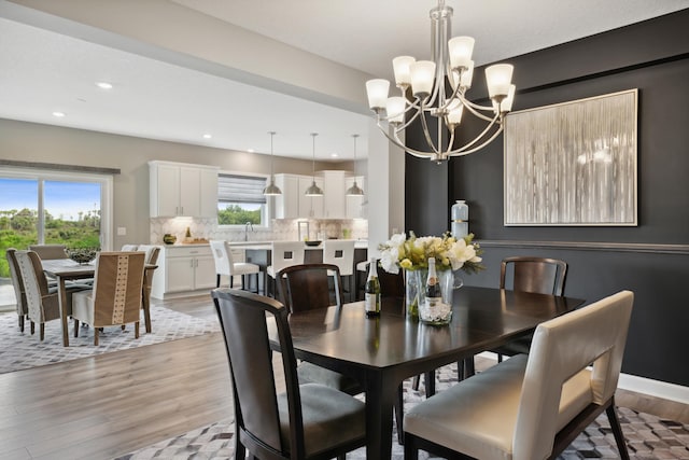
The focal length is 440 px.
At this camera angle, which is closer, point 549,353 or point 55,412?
point 549,353

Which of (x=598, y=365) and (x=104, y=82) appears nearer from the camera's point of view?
(x=598, y=365)

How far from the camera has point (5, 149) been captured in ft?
19.4

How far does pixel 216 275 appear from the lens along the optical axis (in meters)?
6.96

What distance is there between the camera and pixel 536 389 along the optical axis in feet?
4.18

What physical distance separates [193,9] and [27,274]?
3.23 m

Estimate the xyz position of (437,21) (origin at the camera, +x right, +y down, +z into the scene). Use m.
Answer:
(0.52, -1.17, 2.47)

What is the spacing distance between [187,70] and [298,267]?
2.62 meters

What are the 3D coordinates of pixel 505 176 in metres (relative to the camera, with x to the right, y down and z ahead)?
(1.43, -0.48, 3.91)

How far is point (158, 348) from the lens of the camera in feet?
13.7

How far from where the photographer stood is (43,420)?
8.61 feet

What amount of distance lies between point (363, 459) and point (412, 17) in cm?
271

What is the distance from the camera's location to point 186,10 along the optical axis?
2832 millimetres

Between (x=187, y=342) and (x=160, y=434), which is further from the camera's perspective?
(x=187, y=342)

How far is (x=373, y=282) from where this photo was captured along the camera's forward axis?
2.08 metres

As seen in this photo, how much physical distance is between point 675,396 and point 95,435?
3.65 metres

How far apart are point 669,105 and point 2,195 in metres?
7.57

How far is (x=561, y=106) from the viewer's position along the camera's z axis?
3580 millimetres

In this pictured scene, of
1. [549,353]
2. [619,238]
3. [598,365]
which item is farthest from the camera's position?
[619,238]

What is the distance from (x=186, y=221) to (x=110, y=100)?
9.77ft

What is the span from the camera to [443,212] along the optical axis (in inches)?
165

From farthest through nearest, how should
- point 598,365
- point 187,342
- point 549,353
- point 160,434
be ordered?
point 187,342
point 160,434
point 598,365
point 549,353

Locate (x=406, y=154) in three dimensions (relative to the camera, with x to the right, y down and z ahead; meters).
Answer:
(0.64, -0.77, 4.52)
